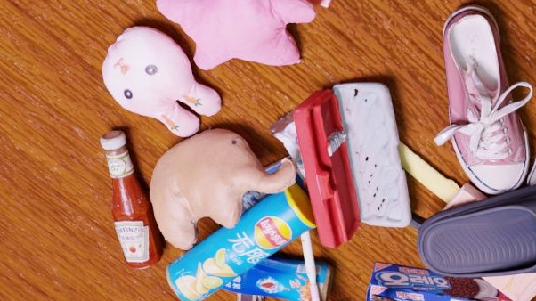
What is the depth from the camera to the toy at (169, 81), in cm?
105.5
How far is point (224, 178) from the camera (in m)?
1.024
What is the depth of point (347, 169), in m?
0.965
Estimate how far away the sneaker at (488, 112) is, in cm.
94.3
